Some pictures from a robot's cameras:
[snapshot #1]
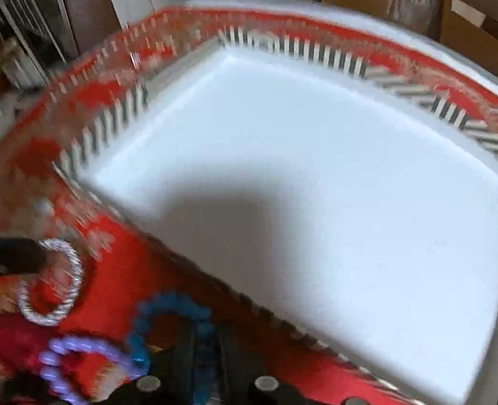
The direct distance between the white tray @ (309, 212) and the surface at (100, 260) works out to 139 millimeters.
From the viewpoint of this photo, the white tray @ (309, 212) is 183 millimeters away.
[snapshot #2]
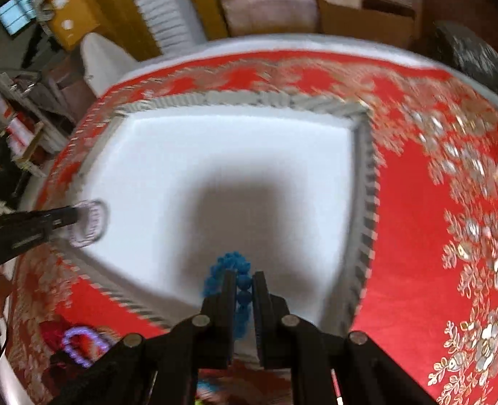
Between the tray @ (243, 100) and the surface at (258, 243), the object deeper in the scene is the tray @ (243, 100).
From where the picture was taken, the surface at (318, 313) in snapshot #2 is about 139 millimeters away.
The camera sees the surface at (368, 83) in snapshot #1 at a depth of 239 millimeters.
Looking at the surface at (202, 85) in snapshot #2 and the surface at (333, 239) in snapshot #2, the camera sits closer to the surface at (333, 239) in snapshot #2.
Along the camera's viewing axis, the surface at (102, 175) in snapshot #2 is 258 millimeters out.
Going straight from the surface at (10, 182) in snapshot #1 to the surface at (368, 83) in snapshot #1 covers 359 millimeters.
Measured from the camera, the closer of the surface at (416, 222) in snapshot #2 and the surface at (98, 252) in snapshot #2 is the surface at (416, 222) in snapshot #2.
